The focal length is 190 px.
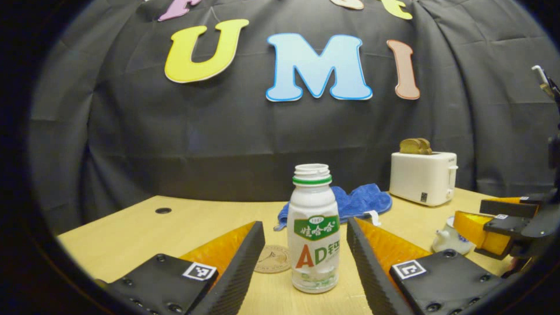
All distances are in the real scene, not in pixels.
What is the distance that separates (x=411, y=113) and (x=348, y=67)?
11.62 inches

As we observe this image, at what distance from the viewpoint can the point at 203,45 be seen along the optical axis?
53.6 cm

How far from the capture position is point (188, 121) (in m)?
0.576

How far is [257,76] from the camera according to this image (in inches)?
21.49

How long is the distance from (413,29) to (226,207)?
3.683 feet

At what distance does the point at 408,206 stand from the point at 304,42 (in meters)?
0.669

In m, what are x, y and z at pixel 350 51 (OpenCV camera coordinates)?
(0.235, -0.415, 0.512)

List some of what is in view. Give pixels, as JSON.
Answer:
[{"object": "water bottle", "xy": [313, 229]}, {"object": "wooden table", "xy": [121, 233]}, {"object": "small round coaster", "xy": [272, 258]}]

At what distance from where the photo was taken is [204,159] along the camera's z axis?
59.2cm

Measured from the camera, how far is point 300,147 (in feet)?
1.868

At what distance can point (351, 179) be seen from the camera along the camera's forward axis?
1.884 feet

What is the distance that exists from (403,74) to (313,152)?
0.476m

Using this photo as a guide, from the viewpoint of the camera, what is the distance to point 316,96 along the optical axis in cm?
53.6

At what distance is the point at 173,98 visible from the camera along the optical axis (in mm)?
567

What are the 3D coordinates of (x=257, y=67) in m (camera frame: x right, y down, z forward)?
(-0.081, -0.332, 0.542)
